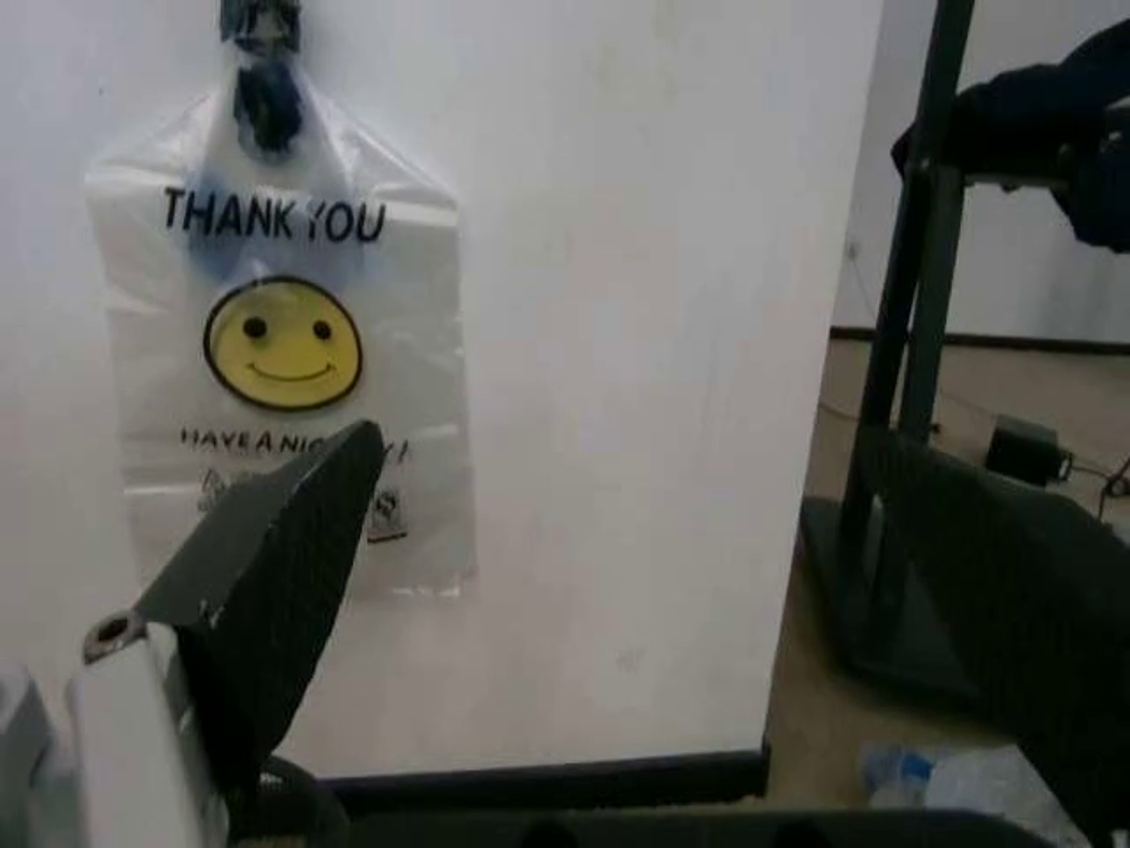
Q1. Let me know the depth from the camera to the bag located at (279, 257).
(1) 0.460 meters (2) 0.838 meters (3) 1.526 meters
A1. 1

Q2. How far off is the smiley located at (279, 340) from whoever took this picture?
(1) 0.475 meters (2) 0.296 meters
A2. 1

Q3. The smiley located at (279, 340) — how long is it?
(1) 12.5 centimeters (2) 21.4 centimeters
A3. 1

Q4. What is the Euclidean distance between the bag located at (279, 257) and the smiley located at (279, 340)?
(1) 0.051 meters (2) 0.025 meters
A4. 1

